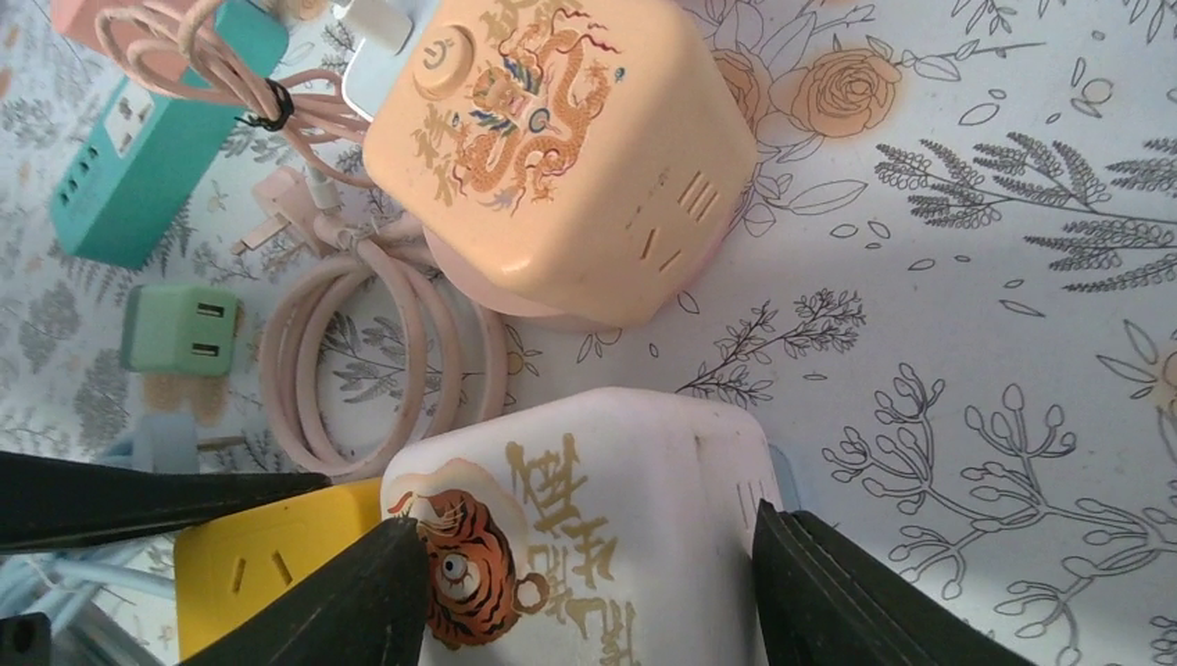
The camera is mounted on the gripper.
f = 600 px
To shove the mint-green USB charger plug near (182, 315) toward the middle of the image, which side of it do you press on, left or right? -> left
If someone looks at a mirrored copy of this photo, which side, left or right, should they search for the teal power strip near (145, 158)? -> right
